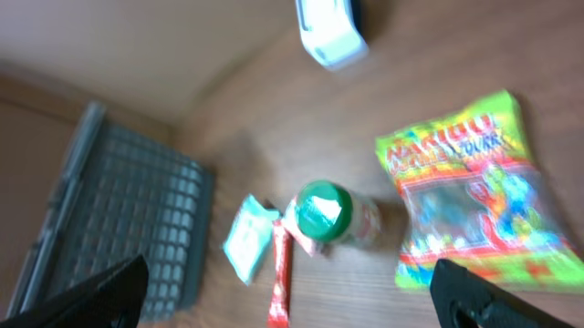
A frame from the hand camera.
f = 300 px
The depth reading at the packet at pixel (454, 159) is 283 mm.
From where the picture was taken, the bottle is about 302 mm away.
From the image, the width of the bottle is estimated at 57 mm.
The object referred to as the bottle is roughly 97 mm long.
